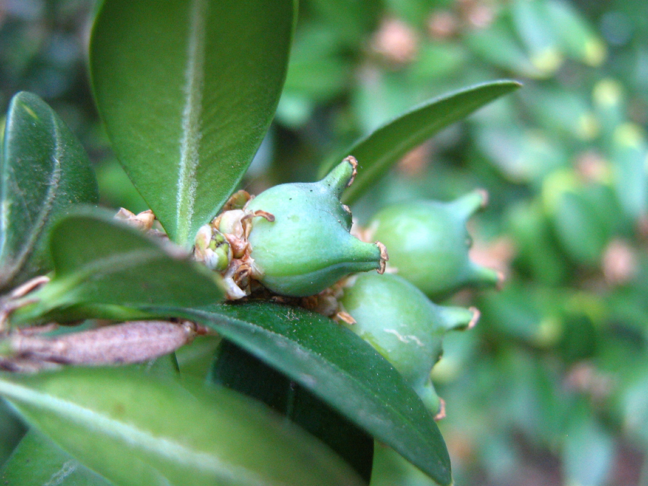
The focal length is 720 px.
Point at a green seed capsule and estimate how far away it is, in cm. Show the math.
Pixel: (403, 327)
Edges: (358, 276), (439, 409)
Size in pixels = sqrt((439 - 358)^2 + (409 - 276)^2) = 156 px
Real size: about 1.1 cm
Depth = focal length * real size / size in pixels = 720 * 1.1 / 156 = 5.1 cm
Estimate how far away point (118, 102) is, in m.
0.05
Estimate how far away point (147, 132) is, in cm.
4.7
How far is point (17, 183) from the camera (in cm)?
4.3
